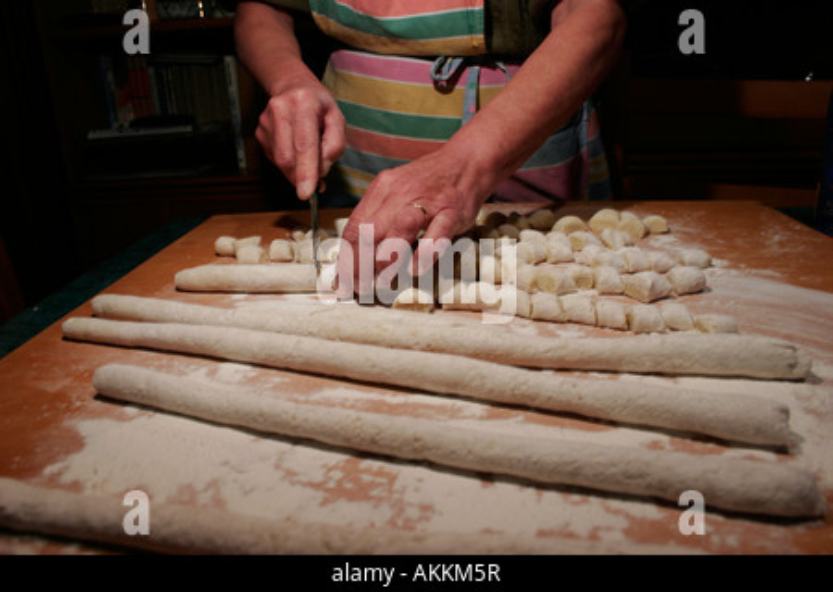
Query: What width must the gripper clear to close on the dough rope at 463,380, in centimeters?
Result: 2.3 centimeters
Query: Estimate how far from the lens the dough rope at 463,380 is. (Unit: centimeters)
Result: 51.9 centimeters
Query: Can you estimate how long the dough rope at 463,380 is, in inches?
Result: 19.7 inches
